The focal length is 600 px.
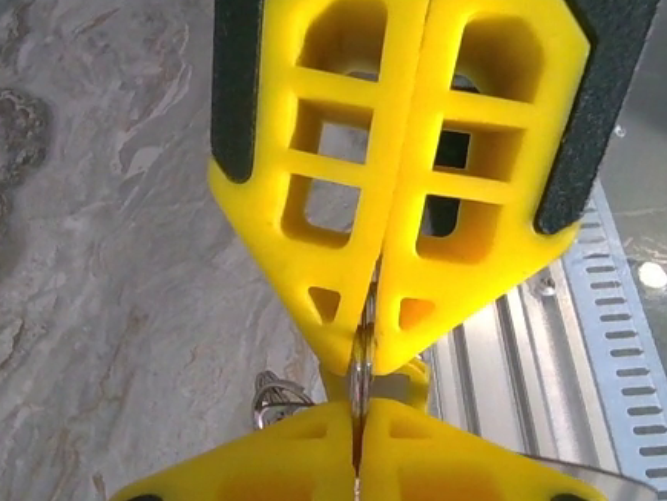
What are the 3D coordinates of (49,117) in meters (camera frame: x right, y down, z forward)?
(-0.238, -0.112, 0.500)

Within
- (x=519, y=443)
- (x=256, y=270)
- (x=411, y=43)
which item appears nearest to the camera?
(x=411, y=43)

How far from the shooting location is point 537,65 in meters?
0.07

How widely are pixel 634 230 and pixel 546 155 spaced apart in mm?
352

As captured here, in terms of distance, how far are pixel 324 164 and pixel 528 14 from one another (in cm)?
3.2

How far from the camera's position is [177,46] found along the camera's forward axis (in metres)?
0.52

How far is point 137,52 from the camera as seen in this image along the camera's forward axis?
52.6 centimetres

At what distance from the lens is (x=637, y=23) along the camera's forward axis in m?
0.07

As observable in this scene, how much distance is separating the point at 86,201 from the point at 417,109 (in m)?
0.42

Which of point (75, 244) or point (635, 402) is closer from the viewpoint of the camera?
point (635, 402)

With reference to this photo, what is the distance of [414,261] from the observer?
0.280 feet

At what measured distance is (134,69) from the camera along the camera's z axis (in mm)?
515

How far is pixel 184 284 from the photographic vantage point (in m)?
0.41

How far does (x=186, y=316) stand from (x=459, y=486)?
13.52 inches

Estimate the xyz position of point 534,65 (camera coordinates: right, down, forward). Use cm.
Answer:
(2.6, -2.4, 7.5)

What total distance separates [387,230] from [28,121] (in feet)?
1.65

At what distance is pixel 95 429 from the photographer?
36.8cm

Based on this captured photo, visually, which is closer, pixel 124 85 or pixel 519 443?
pixel 519 443

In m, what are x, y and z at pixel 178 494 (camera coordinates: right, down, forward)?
(-0.017, 0.026, 0.067)

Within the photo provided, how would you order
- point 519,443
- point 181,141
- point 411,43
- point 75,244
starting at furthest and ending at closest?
point 181,141, point 75,244, point 519,443, point 411,43

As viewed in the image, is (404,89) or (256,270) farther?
(256,270)

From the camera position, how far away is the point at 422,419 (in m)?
0.08

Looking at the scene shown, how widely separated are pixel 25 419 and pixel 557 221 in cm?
38.4
